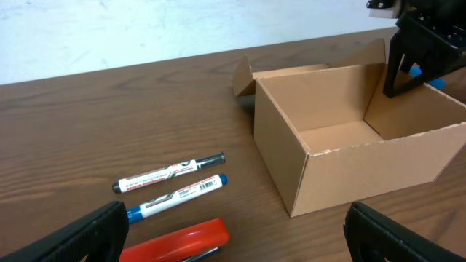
> Still short of the blue-capped marker at [188, 193] after the jaws advance 200 mm straight ahead?
No.
> Is the blue-capped marker at [188, 193] found on the right side of the jaws from the camera's view?
No.
